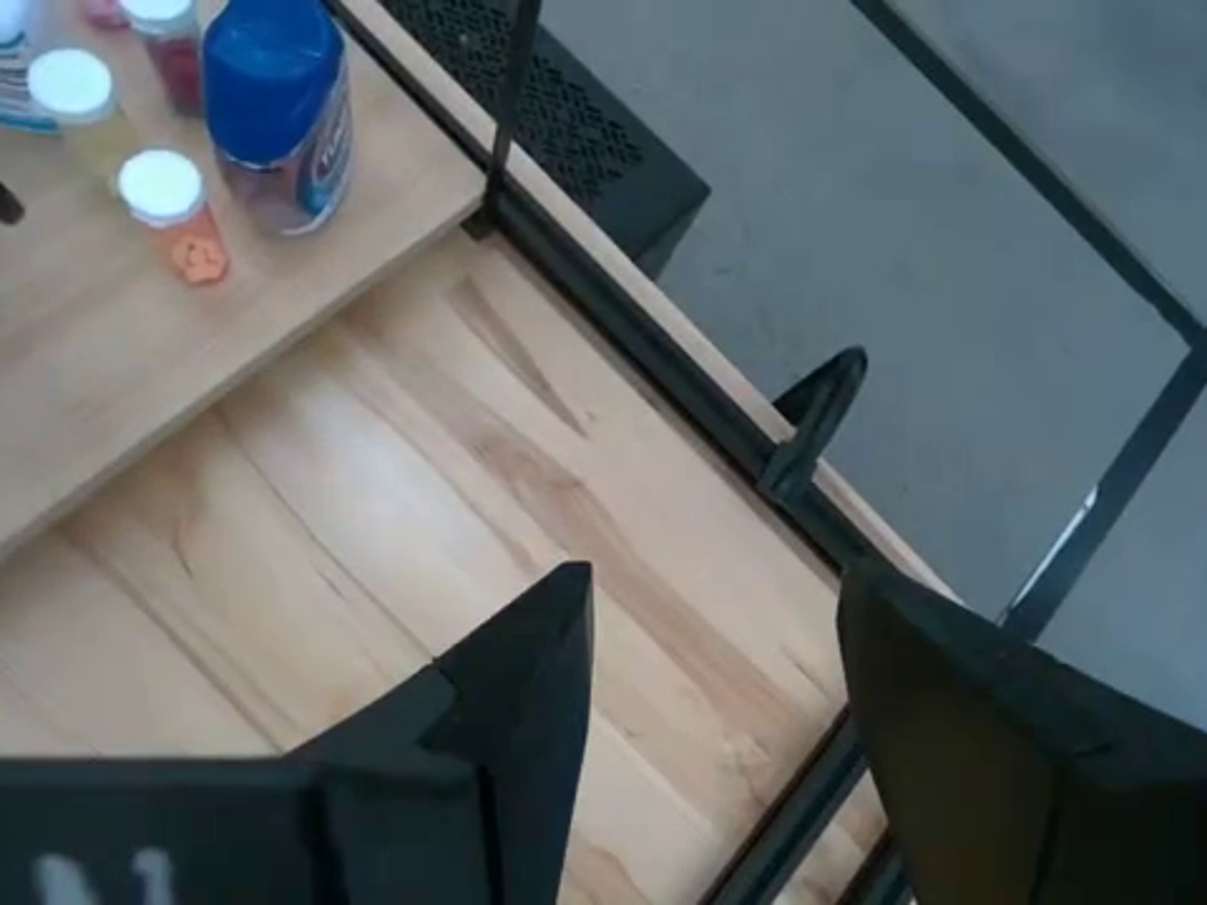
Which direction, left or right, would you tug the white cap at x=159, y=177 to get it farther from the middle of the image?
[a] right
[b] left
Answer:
b
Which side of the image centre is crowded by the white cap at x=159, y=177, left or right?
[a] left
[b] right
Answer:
a
